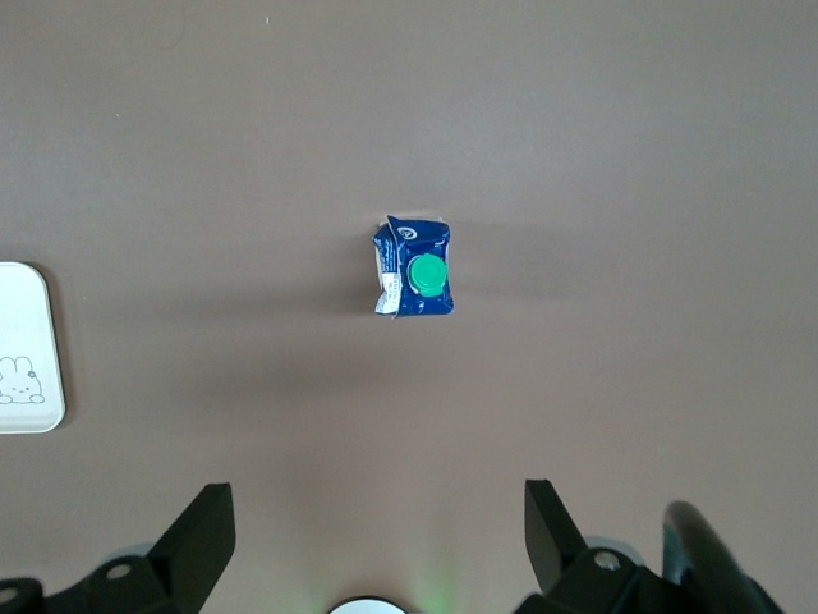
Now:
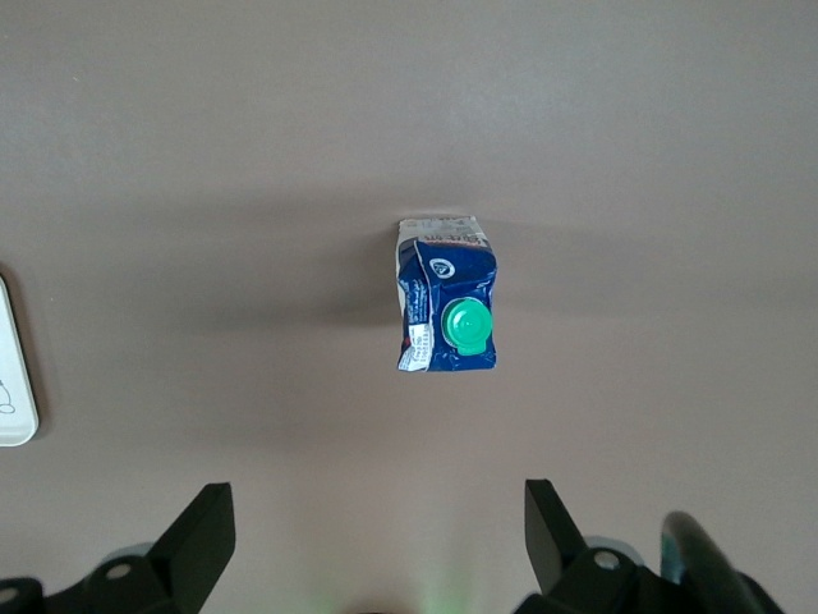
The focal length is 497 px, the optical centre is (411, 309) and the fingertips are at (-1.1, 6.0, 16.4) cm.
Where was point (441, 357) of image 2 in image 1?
[408, 299]
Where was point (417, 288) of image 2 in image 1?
[387, 244]
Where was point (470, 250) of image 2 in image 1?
[430, 222]
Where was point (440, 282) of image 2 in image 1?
[405, 241]
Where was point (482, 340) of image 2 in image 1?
[439, 285]
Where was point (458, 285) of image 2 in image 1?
[419, 243]
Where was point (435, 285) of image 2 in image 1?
[401, 243]
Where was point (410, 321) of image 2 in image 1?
[383, 270]
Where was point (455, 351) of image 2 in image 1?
[418, 293]
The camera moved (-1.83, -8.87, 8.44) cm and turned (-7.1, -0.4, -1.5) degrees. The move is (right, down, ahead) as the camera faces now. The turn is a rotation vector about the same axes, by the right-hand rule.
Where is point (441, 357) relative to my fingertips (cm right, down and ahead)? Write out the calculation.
In image 1: (408, 299)
Lens distortion: small
Without the rotation = (408, 299) rotated by (7.1, 0.4, 1.5) degrees = (413, 237)
Parallax in y = 237 - 357 = -120 px
Pixels from centre = 237 - 309 = -72 px
Depth = (focal length × move down - pixels from centre × move ahead) / parallax = (497 × (-8.87) - (-72) × 8.44) / (-120) = (-4408.39 - (-607.68)) / (-120) = -3800.71 / (-120) = 31.7 cm
Right of the camera = (x - centre x) × depth / focal length = (441 - 411) × 31.7 / 497 = 1.9 cm
Down from the camera = (y - centre y) × depth / focal length = (357 - 309) × 31.7 / 497 = 3.1 cm
From the fingertips = (right, down, depth) - fingertips = (1.9, 3.1, 31.7) - (-1.1, 6.0, 16.4) = (3.0, -2.9, 15.3) cm
Would closing now pinch that exact spot? no
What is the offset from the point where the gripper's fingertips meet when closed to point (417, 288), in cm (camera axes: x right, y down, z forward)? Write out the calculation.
In image 1: (387, 244)
Lens distortion: small
Without the rotation = (387, 244) rotated by (7.1, 0.4, 1.5) degrees = (393, 179)
Parallax in y = 179 - 288 = -109 px
Pixels from centre = 179 - 309 = -130 px
Depth = (focal length × move down - pixels from centre × move ahead) / parallax = (497 × (-8.87) - (-130) × 8.44) / (-109) = (-4408.39 - (-1097.2)) / (-109) = -3311.19 / (-109) = 30.4 cm
Right of the camera = (x - centre x) × depth / focal length = (417 - 411) × 30.4 / 497 = 0.4 cm
Down from the camera = (y - centre y) × depth / focal length = (288 - 309) × 30.4 / 497 = -1.3 cm
From the fingertips = (right, down, depth) - fingertips = (0.4, -1.3, 30.4) - (-1.1, 6.0, 16.4) = (1.5, -7.3, 14.0) cm
Would closing now pinch that exact spot? no
